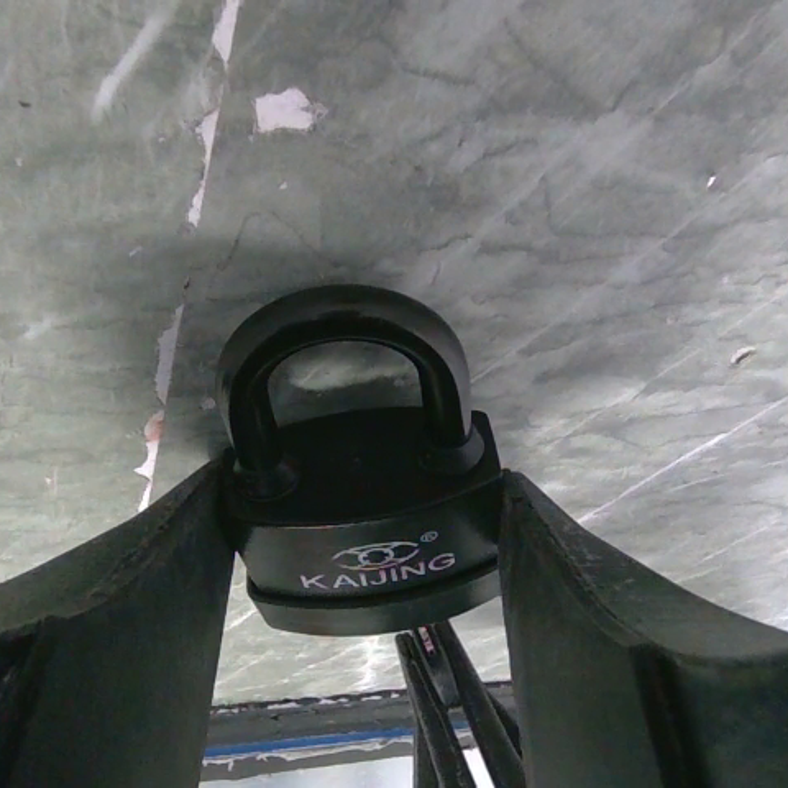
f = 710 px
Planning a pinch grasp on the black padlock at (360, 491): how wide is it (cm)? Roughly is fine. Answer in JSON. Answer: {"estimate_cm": 5}
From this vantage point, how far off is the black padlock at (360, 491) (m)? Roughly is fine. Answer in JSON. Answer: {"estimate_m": 0.13}
